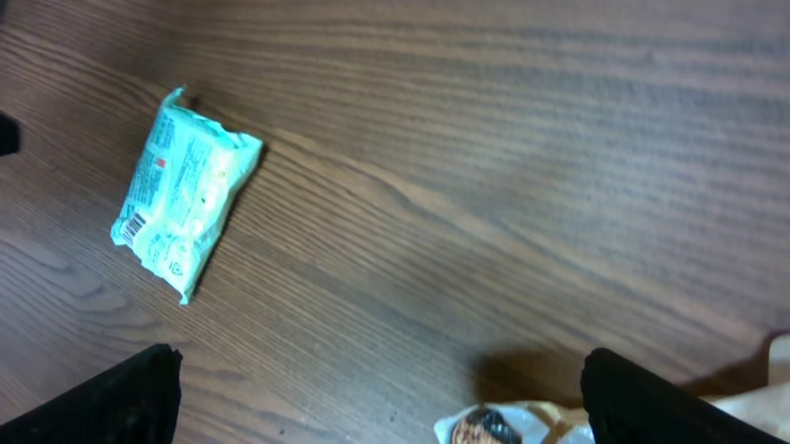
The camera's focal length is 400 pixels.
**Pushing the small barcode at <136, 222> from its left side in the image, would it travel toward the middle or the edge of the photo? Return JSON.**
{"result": "the middle"}

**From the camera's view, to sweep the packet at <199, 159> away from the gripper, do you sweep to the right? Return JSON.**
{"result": "no"}

